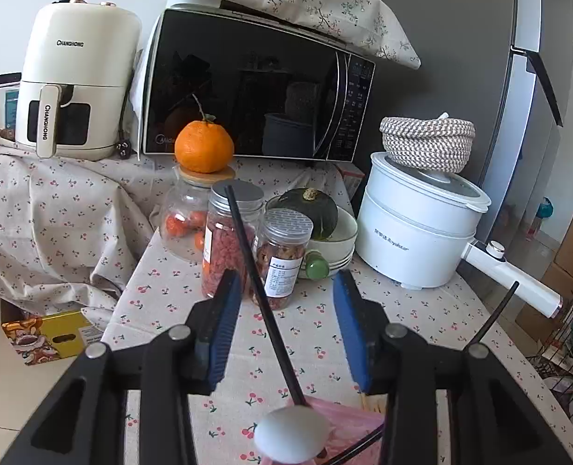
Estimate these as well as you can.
Q1. Tell me the distance from the viewpoint to point (147, 20).
A. 303 mm
B. 506 mm
C. 1413 mm
D. 846 mm
A1. B. 506 mm

Q2. How far from the camera would you say point (436, 110) is?
A. 863 mm
B. 1256 mm
C. 593 mm
D. 1828 mm
A2. C. 593 mm

Q3. So how far away from us is point (327, 11) in this picture?
A. 403 mm
B. 759 mm
A3. A. 403 mm

